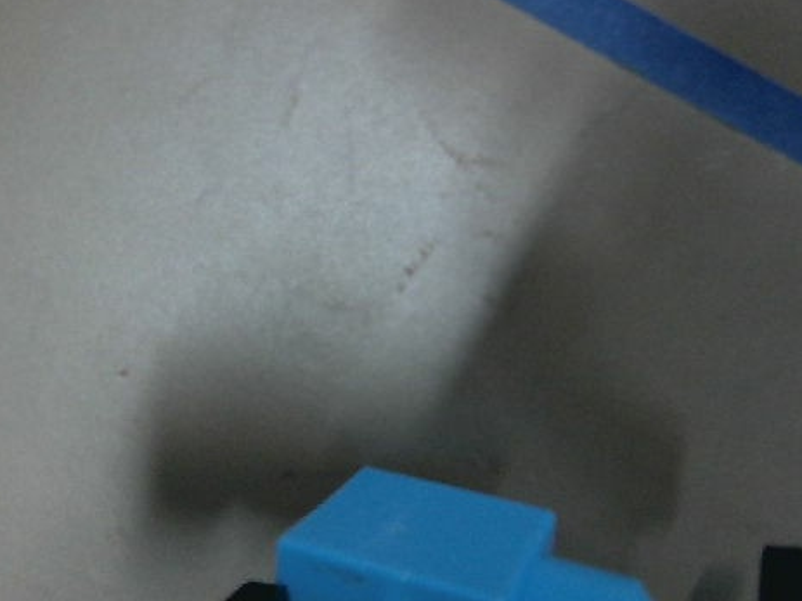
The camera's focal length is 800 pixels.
The blue block at column 423, row 581, left of the hand or right of it? left
Estimate the distance between the camera and the blue block at column 423, row 581. I need it in inches. Roughly is fine. 4
